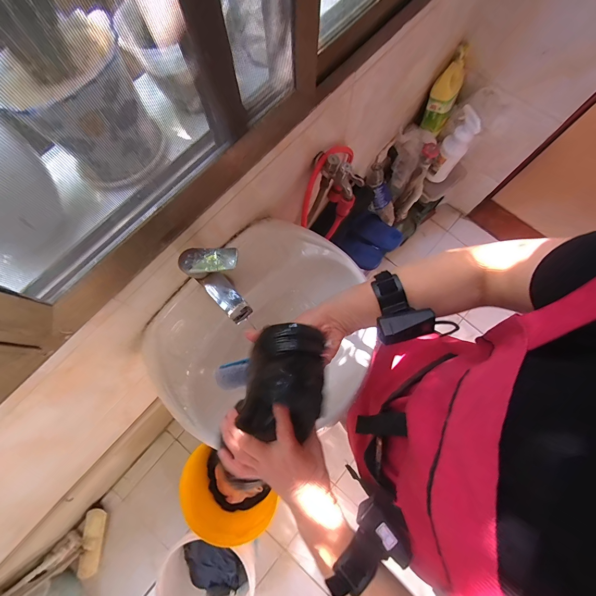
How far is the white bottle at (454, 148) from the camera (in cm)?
104.7
